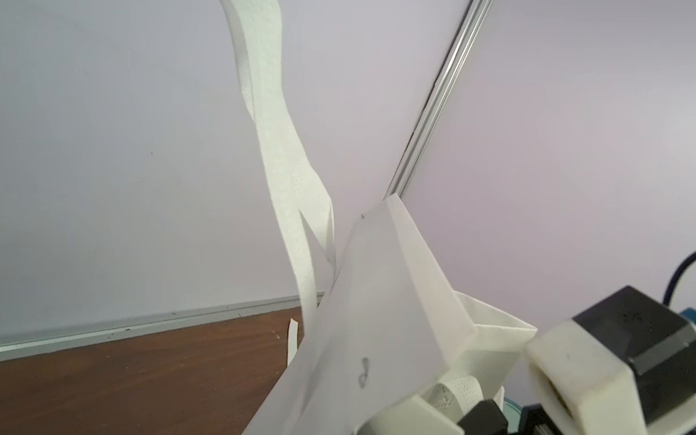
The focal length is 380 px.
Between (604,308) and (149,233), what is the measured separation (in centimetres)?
49.1

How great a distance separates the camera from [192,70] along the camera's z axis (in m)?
0.449

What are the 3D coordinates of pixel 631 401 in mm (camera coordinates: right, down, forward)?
(85, 51, 97)

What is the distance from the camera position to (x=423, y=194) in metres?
0.816

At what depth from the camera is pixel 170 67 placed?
1.423 ft

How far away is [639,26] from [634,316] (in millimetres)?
727

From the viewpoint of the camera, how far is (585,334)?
0.370 ft

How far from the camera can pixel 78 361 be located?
0.423m

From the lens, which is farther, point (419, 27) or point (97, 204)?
point (419, 27)

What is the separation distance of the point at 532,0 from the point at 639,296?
768mm

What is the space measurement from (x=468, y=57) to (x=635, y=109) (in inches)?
13.03

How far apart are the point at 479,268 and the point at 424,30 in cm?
43.8

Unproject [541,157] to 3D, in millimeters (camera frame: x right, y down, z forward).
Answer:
(373, -107, 681)

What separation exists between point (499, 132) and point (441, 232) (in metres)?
0.222

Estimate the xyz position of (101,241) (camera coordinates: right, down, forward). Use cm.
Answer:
(-25.5, 2.7, 45.9)

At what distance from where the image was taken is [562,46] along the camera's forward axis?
67.1 cm

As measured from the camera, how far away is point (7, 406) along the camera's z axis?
356mm

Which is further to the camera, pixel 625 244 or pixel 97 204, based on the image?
pixel 625 244

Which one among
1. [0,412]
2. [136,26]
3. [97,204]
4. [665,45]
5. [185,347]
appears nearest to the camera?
[0,412]

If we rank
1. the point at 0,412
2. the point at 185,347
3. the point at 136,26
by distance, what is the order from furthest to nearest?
the point at 185,347 → the point at 136,26 → the point at 0,412

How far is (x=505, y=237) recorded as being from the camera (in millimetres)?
712

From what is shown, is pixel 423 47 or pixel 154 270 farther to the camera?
pixel 423 47

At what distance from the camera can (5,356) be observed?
399mm
